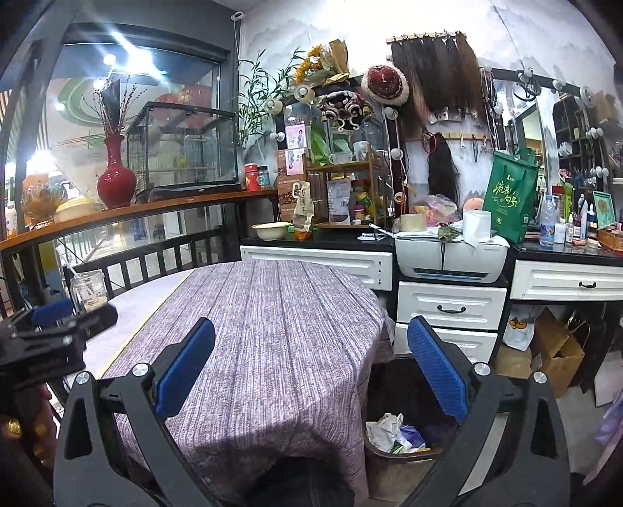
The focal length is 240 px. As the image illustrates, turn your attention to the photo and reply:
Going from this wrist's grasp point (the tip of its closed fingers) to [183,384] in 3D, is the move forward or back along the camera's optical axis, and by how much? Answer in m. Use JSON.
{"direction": "back", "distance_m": 0.056}

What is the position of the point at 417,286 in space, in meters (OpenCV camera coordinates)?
(0.385, 0.126, 0.817)

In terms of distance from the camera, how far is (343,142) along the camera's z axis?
3.923ft

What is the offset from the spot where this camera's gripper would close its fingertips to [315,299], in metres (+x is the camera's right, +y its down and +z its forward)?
(0.005, 0.070, 0.406)

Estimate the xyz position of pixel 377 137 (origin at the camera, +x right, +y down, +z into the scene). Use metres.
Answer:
(0.327, -0.585, 1.099)

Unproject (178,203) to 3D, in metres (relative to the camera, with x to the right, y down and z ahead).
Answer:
(-0.590, -0.214, 0.914)

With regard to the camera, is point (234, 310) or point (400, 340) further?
point (400, 340)

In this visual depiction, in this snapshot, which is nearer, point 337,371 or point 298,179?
point 337,371

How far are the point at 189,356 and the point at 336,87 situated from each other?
4.209 feet

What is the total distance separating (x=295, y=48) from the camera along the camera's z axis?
44.41 inches

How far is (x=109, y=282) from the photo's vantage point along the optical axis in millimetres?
1072

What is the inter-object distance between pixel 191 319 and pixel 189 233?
1.35 m

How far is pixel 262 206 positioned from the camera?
1648 millimetres

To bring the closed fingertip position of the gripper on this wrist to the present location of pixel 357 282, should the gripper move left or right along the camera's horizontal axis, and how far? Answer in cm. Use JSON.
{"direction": "right", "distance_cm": 11.3}

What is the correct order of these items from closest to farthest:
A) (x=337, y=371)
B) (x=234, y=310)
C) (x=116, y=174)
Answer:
1. (x=337, y=371)
2. (x=234, y=310)
3. (x=116, y=174)

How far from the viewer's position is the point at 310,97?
46.31 inches

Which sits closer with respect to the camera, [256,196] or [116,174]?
[116,174]

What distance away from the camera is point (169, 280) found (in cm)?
72.6

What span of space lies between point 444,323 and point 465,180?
2.272 feet

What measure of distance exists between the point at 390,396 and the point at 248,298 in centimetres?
46.4

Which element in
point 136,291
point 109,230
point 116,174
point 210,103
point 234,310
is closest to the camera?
point 234,310

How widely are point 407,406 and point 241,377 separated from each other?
0.52 metres

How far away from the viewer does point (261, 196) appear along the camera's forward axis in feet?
4.80

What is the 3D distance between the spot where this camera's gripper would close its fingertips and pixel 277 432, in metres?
0.18

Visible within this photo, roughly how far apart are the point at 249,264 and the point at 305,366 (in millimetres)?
608

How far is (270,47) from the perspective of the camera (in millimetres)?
1208

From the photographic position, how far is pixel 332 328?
407mm
